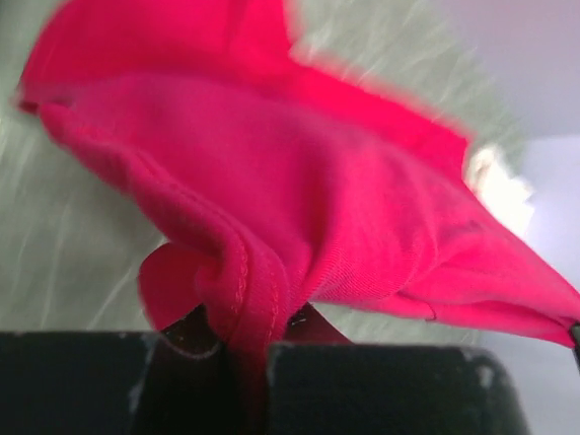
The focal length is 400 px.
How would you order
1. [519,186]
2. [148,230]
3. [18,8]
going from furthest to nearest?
[519,186], [148,230], [18,8]

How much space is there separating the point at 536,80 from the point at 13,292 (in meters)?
0.822

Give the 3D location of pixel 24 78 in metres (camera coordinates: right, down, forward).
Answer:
(-0.193, -0.101, 0.281)

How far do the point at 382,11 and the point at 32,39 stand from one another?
0.445 m

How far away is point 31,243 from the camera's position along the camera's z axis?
292 millimetres

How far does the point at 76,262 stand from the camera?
0.314m

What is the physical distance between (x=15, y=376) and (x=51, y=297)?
1.056 ft

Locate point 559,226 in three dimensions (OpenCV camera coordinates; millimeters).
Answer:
(560, 19, 829)

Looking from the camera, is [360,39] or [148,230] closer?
[148,230]

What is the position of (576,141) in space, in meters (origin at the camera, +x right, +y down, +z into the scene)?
(0.613, -0.163, 0.853)

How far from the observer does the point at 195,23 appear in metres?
0.304

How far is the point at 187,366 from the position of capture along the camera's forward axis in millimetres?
44

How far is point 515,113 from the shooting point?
32.23 inches

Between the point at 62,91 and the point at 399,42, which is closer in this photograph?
the point at 62,91

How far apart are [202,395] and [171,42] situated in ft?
0.980

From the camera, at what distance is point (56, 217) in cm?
30.2

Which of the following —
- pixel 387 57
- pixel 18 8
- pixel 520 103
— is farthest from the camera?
pixel 520 103

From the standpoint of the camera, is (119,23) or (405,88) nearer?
(119,23)

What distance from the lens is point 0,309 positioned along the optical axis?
0.282 meters

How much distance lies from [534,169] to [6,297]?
98.9 centimetres

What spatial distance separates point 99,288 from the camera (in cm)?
32.7

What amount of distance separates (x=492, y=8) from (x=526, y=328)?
446mm

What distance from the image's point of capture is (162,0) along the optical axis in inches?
11.64
